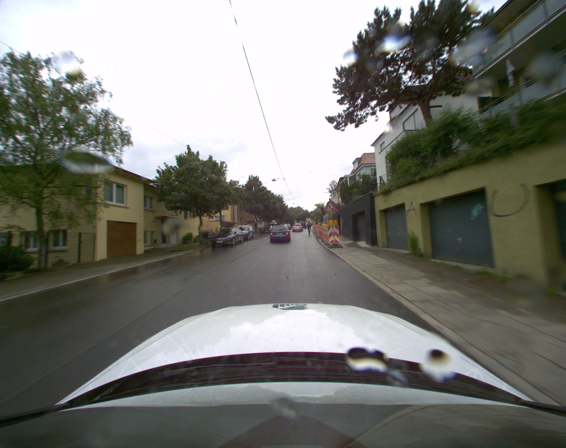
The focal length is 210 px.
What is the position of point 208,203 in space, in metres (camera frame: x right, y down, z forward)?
(-6.49, -1.57, 17.52)

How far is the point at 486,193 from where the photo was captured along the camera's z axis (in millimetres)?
5405

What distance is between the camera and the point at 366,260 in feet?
25.8

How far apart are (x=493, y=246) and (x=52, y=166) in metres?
16.6

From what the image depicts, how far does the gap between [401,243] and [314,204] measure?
36.9 metres

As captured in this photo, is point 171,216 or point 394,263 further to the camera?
point 171,216

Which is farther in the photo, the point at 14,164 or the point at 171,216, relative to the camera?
the point at 171,216

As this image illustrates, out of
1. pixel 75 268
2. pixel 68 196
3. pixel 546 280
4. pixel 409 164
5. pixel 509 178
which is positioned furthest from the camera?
pixel 68 196

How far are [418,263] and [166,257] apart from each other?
1191 cm

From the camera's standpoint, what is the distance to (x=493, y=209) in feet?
17.1

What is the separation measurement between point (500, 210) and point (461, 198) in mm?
1584

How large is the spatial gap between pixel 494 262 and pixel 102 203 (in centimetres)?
1587

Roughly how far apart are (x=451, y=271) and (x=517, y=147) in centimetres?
317

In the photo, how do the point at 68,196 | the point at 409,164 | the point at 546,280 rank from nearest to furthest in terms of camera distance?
the point at 546,280 → the point at 409,164 → the point at 68,196

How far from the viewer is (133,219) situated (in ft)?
50.0

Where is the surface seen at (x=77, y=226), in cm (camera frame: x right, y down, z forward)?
(-1238, 20, 1252)

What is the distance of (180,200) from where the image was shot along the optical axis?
16211 mm

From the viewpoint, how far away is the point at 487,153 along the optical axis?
5145mm

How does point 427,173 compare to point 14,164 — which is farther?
point 14,164

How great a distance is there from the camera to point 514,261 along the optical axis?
479cm

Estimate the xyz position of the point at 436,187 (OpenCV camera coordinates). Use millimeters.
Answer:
(5108, -1185, 7221)

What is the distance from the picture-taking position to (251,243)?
58.1ft

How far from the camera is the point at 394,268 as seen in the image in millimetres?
6449
